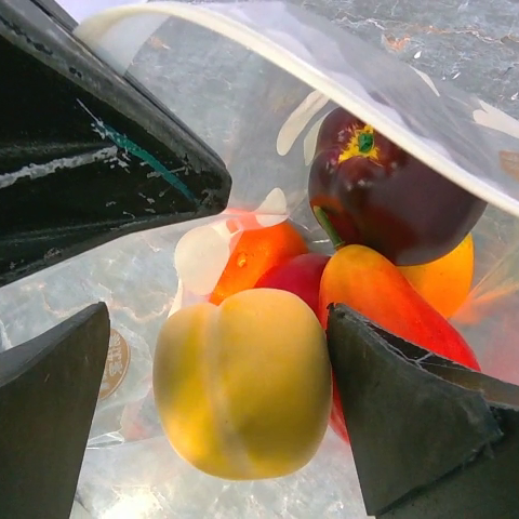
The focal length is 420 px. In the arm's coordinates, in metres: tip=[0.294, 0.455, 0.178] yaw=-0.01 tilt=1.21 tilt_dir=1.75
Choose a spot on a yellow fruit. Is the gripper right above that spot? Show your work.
Yellow fruit: at (241, 375)
Going straight down, the gripper lands at: (216, 308)
Offset right in the picture: about 0.016 m
Offset up in the picture: about -0.024 m
Picture right, in the arm's axes = (cos(yaw), sin(yaw)) = (cos(-0.01), sin(-0.01)) = (1.000, -0.010)
Picture up, in the arm's axes = (-sin(yaw), cos(yaw)) = (0.010, 1.000)
Move = offset right * picture right + offset up * picture up = 0.016 * (1.000, -0.010) + (-0.024) * (0.010, 1.000) = (0.016, -0.024) m
New position = tip + move = (0.294, 0.455) + (0.016, -0.024) = (0.310, 0.431) m
Length of the move = sqrt(0.016^2 + (-0.024)^2) = 0.029 m
Lined up (within 0.02 m)? 0.029 >= 0.02, so no
